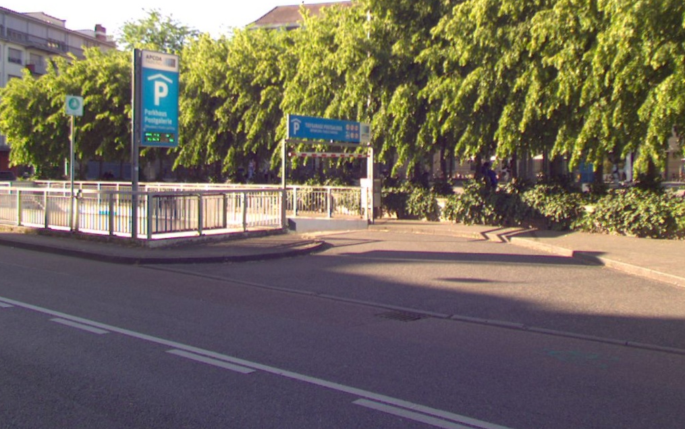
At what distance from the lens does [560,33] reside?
15453 mm

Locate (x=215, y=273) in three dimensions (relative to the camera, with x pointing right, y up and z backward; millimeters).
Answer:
(-2102, -941, -11136)

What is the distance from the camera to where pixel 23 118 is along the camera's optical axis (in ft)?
112

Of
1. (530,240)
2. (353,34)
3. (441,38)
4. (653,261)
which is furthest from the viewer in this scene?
(353,34)

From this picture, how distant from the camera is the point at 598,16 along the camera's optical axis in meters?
14.9

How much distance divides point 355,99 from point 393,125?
2.17 m

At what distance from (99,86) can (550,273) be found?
27.0 m

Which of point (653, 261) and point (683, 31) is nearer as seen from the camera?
point (653, 261)

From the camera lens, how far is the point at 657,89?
14.0 m

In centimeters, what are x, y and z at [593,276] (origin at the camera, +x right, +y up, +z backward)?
(380, -90, -1056)

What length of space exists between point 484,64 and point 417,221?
18.3ft

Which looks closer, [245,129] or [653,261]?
[653,261]

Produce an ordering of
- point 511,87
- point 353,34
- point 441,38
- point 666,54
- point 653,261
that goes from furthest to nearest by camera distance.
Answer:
point 353,34 → point 441,38 → point 511,87 → point 666,54 → point 653,261

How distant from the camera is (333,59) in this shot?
19733 millimetres

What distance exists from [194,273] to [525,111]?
362 inches

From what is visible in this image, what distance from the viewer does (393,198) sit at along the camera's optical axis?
838 inches

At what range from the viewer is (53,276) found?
1032cm

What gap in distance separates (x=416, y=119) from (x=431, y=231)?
3.44 metres

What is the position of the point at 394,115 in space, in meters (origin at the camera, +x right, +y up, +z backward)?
(1.46, 2.73, -18.95)

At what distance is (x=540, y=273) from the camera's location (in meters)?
10.8

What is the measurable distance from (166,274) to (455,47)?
10756mm

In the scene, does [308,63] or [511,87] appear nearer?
[511,87]

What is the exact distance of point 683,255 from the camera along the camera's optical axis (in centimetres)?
1193
